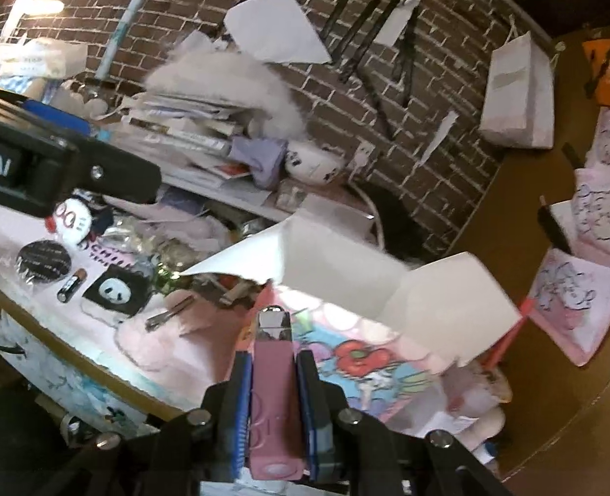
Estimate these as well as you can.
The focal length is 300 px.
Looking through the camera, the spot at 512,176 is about 62 centimeters away.
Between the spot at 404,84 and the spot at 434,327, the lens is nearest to the spot at 434,327.
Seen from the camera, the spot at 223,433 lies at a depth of 7 centimeters.
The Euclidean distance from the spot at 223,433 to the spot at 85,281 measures 29 centimeters.
